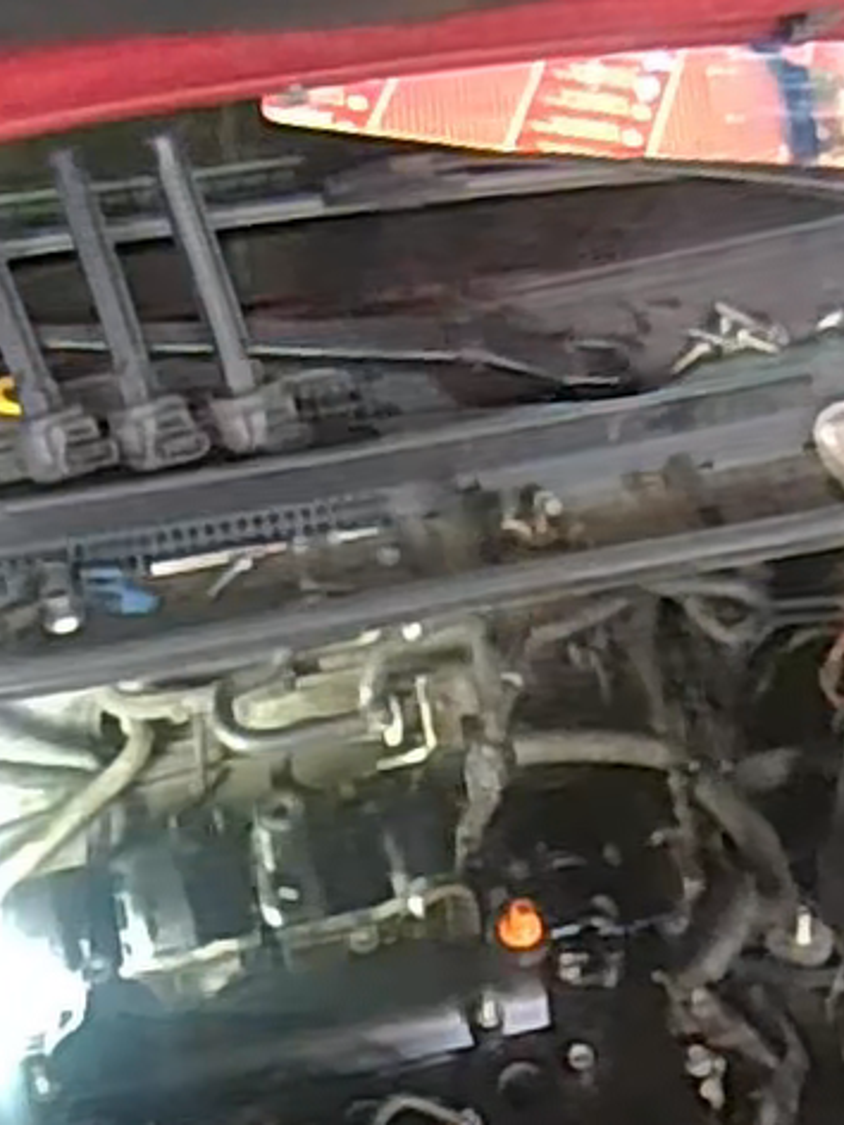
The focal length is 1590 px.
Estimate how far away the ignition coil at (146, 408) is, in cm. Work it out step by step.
Edges: (52, 155), (194, 460)
Real size ≈ 17.8 cm
Size in pixels = √((194 − 52)² + (460 − 155)²) = 336 px
Distance from the camera = focal length × real size ÷ size in pixels = 1590 × 17.8 ÷ 336 = 84.2 cm
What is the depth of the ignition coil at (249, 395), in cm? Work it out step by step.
Edges: (151, 140), (289, 447)
Real size ≈ 17.9 cm
Size in pixels = √((289 − 151)² + (447 − 140)²) = 337 px
Distance from the camera = focal length × real size ÷ size in pixels = 1590 × 17.9 ÷ 337 = 84.5 cm
